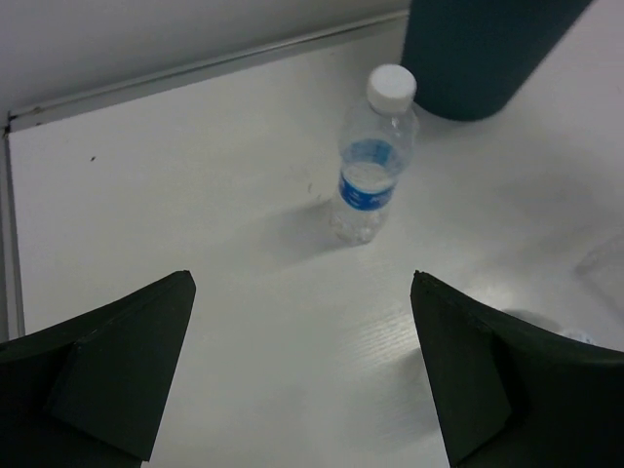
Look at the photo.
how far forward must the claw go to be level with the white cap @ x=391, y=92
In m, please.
0.151 metres.
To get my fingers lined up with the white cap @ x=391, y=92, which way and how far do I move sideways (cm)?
Right: 5.8 centimetres.
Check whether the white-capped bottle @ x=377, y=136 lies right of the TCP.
Yes.
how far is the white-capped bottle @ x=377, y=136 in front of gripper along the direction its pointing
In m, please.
0.157 metres.
